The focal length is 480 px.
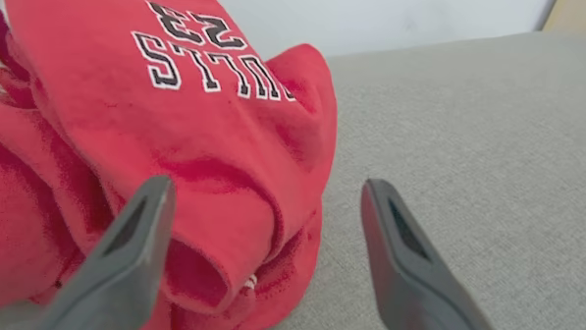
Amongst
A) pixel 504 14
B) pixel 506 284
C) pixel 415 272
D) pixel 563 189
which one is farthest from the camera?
pixel 504 14

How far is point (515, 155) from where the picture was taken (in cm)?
35.0

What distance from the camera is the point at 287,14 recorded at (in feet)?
2.38

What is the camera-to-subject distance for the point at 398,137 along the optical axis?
341 millimetres

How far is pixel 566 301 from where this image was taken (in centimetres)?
24.2

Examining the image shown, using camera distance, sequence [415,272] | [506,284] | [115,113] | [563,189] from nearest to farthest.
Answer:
1. [415,272]
2. [115,113]
3. [506,284]
4. [563,189]

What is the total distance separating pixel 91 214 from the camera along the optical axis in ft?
0.47

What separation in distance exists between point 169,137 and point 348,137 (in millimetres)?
208

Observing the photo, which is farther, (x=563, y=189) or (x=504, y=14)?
(x=504, y=14)

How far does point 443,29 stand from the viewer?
0.93 m

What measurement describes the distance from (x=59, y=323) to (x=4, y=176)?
9.1cm

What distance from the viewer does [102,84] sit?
133 millimetres

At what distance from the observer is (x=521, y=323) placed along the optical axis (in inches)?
8.86

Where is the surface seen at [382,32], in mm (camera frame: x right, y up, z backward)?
(154, 235, -852)

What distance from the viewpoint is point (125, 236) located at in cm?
9.0

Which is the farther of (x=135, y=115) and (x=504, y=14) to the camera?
(x=504, y=14)

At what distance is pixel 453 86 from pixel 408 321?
39.0 centimetres

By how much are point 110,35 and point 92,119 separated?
0.088 feet

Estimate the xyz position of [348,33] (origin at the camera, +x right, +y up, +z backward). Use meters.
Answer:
(0.091, 0.222, -0.811)

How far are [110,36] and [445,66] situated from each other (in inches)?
15.78

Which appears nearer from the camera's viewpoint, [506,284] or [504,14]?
[506,284]

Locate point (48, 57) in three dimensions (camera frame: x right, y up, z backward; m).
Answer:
(-0.070, 0.031, -0.133)

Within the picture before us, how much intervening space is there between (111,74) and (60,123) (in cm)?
2.0
